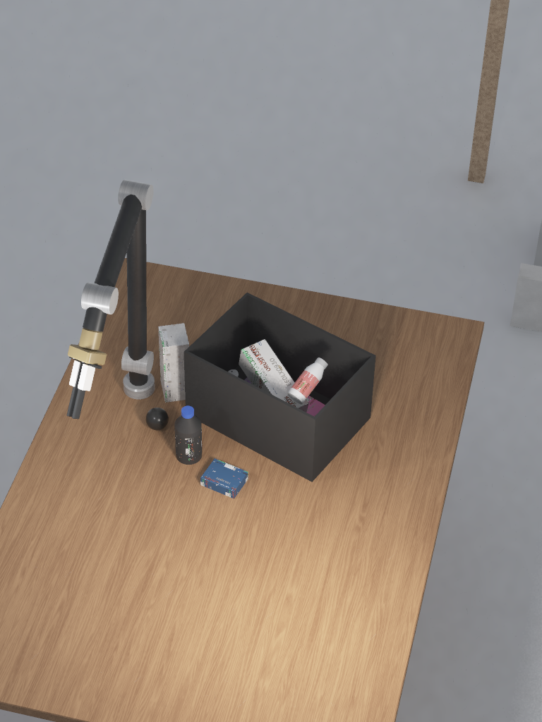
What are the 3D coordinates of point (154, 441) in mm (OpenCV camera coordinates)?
(-286, 196, 3993)

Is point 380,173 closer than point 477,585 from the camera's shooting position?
No

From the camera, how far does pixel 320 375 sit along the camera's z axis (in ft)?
12.674

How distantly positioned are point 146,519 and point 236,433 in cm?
32.5

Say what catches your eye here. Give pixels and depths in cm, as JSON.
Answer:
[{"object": "box", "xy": [224, 478], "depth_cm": 387.3}]

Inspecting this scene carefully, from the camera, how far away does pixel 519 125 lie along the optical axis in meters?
6.045

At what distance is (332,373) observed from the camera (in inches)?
158.72

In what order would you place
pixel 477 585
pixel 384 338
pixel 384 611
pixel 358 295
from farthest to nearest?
pixel 358 295 → pixel 477 585 → pixel 384 338 → pixel 384 611

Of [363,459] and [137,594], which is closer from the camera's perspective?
[137,594]

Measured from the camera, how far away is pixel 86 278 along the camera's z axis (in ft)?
17.760

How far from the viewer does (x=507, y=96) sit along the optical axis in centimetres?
616.9

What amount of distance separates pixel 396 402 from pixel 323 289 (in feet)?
4.423

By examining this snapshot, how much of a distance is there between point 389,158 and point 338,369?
6.720 ft

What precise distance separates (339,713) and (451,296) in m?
2.199

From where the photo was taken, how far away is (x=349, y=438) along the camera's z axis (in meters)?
3.995

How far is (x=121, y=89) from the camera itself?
616.4cm

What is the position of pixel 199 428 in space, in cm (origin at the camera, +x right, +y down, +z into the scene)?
(-17.0, 16.0, 387.3)

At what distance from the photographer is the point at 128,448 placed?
13.036ft
